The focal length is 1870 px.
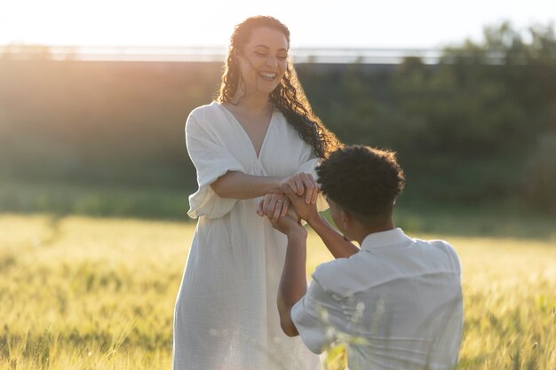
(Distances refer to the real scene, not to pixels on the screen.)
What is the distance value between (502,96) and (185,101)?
9.34m

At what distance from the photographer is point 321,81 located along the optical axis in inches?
2201

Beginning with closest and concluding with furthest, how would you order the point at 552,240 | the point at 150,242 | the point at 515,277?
the point at 515,277, the point at 150,242, the point at 552,240

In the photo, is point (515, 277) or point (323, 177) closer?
point (323, 177)

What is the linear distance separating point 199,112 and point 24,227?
24.4 m

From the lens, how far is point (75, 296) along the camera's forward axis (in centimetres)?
1222

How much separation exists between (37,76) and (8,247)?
34.0 metres

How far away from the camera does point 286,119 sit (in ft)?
23.9

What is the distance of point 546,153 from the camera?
167 ft

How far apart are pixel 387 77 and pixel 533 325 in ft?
157

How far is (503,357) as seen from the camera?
7277mm

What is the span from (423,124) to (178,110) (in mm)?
7110

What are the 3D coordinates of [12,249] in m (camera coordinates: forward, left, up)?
(20.52, 2.92, -0.71)

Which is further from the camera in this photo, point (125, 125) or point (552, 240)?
point (125, 125)

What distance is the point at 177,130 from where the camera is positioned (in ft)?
176

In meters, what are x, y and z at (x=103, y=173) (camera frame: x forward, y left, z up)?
(55.09, 5.16, 0.34)

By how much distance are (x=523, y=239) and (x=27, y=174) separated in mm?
19778

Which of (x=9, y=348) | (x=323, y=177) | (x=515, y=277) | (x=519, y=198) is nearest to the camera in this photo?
(x=323, y=177)

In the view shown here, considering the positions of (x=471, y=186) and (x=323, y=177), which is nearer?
(x=323, y=177)

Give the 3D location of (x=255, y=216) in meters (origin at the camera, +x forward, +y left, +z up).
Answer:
(7.04, 0.09, -0.12)

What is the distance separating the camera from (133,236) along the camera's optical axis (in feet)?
93.8

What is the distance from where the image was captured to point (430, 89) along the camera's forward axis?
5316 cm

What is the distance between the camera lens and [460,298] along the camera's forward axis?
5230 millimetres
